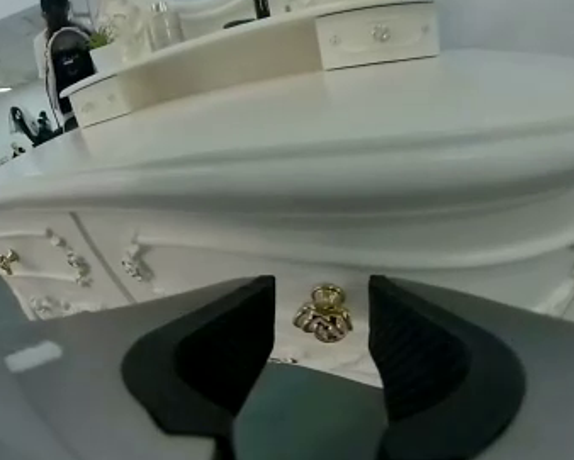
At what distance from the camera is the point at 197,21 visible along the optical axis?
1.209 feet

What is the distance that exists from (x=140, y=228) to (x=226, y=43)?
318 mm

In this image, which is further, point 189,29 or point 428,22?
point 189,29

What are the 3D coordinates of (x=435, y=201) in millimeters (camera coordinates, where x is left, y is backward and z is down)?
(-47, -74, -7)

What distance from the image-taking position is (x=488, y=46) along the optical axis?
352 mm

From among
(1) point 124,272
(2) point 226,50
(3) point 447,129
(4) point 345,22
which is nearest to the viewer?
(3) point 447,129

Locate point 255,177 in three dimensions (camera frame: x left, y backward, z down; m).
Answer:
(0.012, -0.091, -0.018)

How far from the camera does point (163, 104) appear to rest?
411 mm

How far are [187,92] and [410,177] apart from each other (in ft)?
1.631

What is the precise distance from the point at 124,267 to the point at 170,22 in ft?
1.388

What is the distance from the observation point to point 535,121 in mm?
57

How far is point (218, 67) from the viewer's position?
37.4cm

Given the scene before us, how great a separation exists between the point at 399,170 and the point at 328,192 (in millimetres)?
24

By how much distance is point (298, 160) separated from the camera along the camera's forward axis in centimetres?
8.5

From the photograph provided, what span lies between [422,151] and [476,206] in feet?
0.092

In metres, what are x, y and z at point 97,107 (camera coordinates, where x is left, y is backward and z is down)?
(0.391, -0.424, -0.216)

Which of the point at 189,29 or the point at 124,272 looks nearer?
the point at 124,272

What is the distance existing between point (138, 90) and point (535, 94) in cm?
57.6

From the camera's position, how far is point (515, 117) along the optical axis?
63 millimetres

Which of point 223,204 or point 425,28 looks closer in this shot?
point 223,204

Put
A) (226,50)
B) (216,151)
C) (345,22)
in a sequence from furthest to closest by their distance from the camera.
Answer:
(226,50) > (345,22) > (216,151)

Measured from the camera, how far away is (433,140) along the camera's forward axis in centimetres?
6.8

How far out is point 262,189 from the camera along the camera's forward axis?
0.092m
